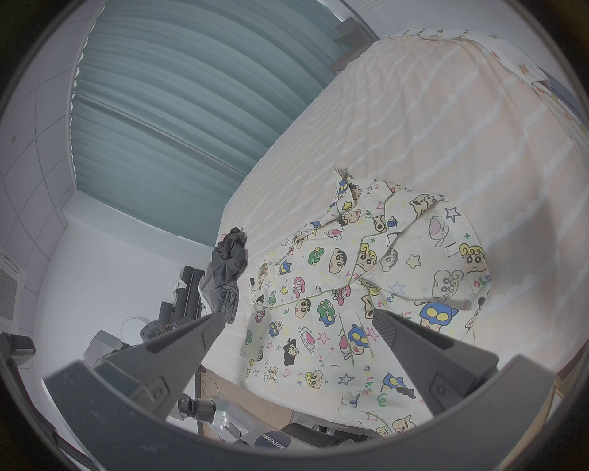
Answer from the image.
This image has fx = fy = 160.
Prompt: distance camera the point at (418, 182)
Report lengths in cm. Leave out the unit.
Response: 23.4

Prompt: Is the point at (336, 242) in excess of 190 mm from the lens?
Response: yes

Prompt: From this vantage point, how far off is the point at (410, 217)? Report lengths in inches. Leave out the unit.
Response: 8.3

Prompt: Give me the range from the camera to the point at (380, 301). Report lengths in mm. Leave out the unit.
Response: 215

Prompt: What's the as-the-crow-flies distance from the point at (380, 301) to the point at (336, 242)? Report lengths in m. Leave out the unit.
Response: 0.147

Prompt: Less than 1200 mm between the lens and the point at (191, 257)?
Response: no

